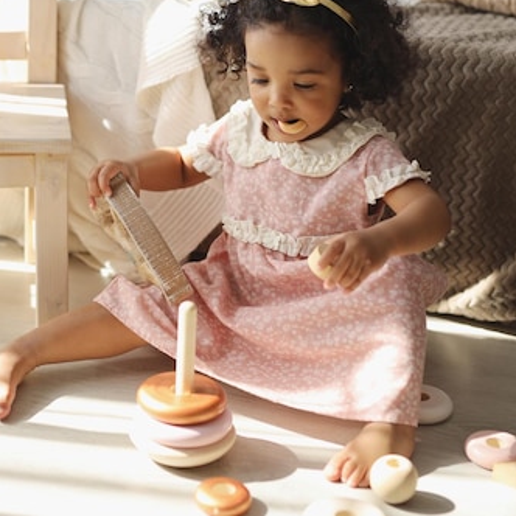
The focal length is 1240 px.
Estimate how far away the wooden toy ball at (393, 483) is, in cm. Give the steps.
Edge pixels: (393, 454), (393, 505)
True size: about 5.3 cm
Apparent size = 505 - 454 = 51 px
Depth = focal length * true size / apparent size = 1240 * 5.3 / 51 = 128.9 cm
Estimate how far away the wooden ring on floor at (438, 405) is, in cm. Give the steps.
Edge pixels: (432, 385), (432, 425)
True size: about 4.8 cm
Apparent size = 425 - 385 = 40 px
Depth = focal length * true size / apparent size = 1240 * 4.8 / 40 = 148.8 cm
